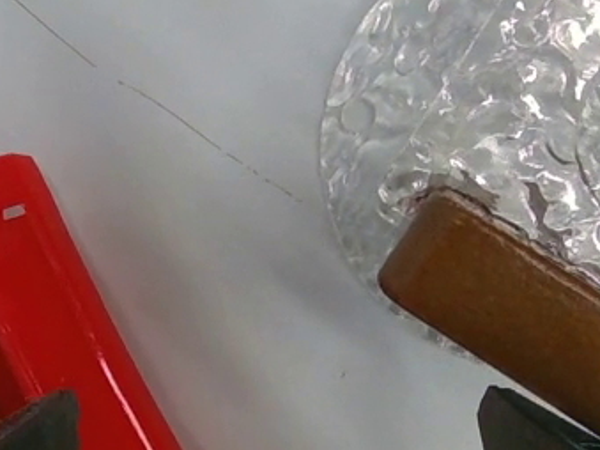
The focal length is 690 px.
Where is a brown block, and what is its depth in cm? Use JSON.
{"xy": [461, 271], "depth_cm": 11.0}
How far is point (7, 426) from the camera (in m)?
0.117
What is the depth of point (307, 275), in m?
0.197
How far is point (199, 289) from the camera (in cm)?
20.5
